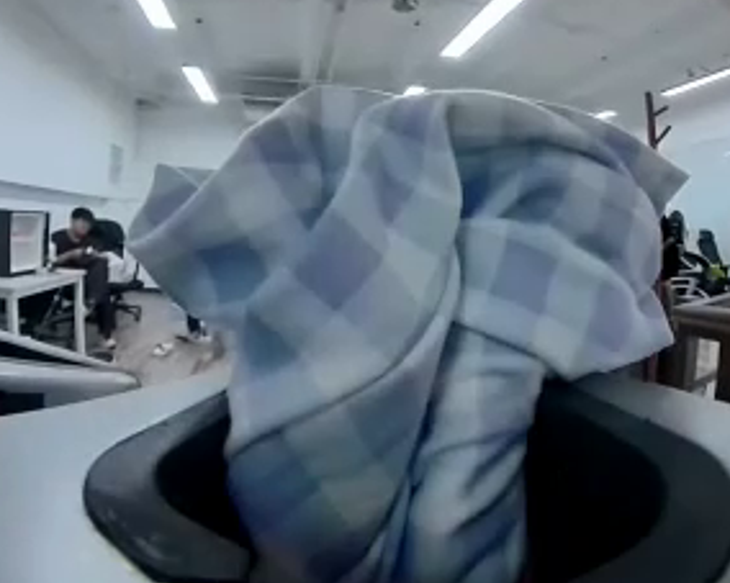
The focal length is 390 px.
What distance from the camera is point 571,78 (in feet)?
15.802

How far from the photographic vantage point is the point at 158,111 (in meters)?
5.270

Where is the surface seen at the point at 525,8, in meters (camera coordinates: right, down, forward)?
(1.700, -2.919, 3.128)

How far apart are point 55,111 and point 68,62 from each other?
0.624m

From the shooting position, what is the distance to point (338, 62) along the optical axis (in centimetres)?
466.6

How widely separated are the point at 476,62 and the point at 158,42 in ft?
13.790

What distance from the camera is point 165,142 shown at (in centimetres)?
539.8

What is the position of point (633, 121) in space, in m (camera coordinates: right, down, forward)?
(4.130, -2.380, 4.684)

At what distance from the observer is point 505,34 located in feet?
12.251

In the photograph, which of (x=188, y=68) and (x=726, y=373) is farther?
(x=188, y=68)

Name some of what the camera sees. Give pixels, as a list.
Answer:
- cloth (407, 332)

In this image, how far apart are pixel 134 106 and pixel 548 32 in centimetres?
604.4

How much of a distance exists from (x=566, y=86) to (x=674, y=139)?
1.934 m

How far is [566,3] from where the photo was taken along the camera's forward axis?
9.691 feet

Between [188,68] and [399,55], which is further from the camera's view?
[399,55]

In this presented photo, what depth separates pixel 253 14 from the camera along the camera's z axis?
126.62 inches

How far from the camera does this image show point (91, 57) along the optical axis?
3794 mm

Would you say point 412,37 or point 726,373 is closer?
point 726,373
